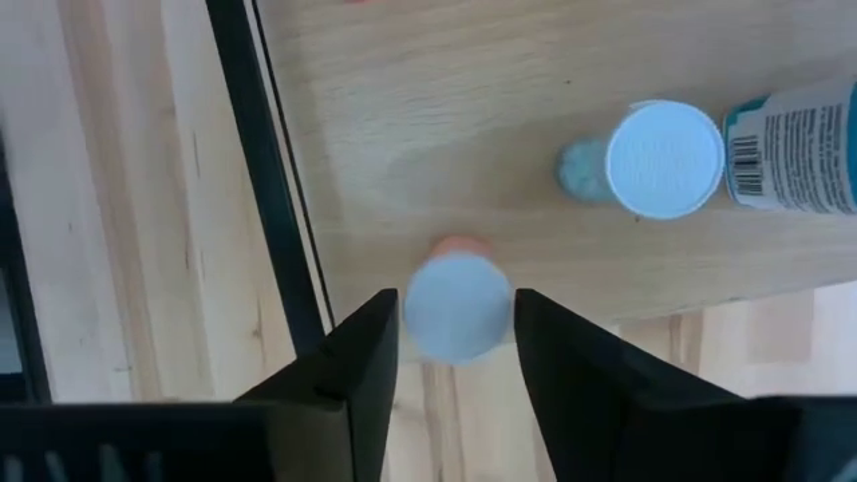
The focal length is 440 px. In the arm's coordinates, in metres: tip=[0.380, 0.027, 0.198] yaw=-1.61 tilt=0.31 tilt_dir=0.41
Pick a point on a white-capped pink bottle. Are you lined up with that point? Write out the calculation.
White-capped pink bottle: at (455, 308)
Where the gripper would land: (470, 316)
Gap right in the image: about -0.003 m
Gap up in the image: about 0.003 m
Image right, in the arm's axes = (cos(yaw), sin(yaw)) = (cos(-1.61), sin(-1.61)) = (-0.039, -0.999)
Image up, in the arm's axes = (-sin(yaw), cos(yaw)) = (0.999, -0.039)
Move = gap right * image right + gap up * image up = -0.003 * (-0.039, -0.999) + 0.003 * (0.999, -0.039) = (0.003, 0.003) m
New position = tip + move = (0.380, 0.027) + (0.003, 0.003) = (0.383, 0.030) m
Length of the move = sqrt(0.003^2 + 0.003^2) = 0.004 m
Lined up (within 0.02 m)? 0.004 < 0.02, so yes
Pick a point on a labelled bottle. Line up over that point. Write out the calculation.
Labelled bottle: at (804, 127)
Where the gripper would land: (470, 316)
Gap right in the image: about 0.087 m
Gap up in the image: about 0.048 m
Image right, in the arm's axes = (cos(yaw), sin(yaw)) = (cos(-1.61), sin(-1.61)) = (-0.039, -0.999)
Image up, in the arm's axes = (-sin(yaw), cos(yaw)) = (0.999, -0.039)
Move = gap right * image right + gap up * image up = 0.087 * (-0.039, -0.999) + 0.048 * (0.999, -0.039) = (0.045, -0.089) m
New position = tip + move = (0.380, 0.027) + (0.045, -0.089) = (0.425, -0.062) m
Length of the move = sqrt(0.045^2 + (-0.089)^2) = 0.100 m
Lined up before the move (within 0.02 m)? 0.100 >= 0.02, so no
